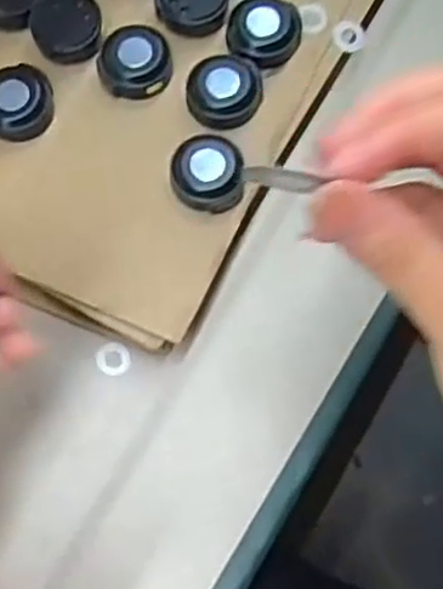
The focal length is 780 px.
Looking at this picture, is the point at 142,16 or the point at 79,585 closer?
the point at 79,585

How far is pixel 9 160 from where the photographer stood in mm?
317

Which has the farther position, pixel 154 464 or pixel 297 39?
pixel 297 39

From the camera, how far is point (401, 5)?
36.7 cm

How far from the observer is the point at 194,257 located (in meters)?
0.308

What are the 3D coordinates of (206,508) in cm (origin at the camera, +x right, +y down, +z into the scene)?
(-0.6, 8.3, 29.8)

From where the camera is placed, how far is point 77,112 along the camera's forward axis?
1.065 feet

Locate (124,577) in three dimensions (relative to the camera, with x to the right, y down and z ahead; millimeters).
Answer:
(-37, 108, 291)

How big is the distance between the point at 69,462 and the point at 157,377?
0.158ft

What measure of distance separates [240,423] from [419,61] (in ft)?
0.598

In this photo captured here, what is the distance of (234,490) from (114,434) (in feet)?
0.171

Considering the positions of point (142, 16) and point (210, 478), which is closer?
point (210, 478)

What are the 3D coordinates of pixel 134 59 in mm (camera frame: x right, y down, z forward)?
(-36, -96, 322)

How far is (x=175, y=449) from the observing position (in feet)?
1.000

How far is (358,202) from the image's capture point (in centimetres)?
17.7

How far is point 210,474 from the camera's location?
0.303 m

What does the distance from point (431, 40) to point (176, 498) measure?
0.233m

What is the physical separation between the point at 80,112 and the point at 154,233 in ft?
0.202

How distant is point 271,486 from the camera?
0.302m

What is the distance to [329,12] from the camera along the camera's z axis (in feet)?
1.122

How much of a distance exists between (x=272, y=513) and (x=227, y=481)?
21 millimetres
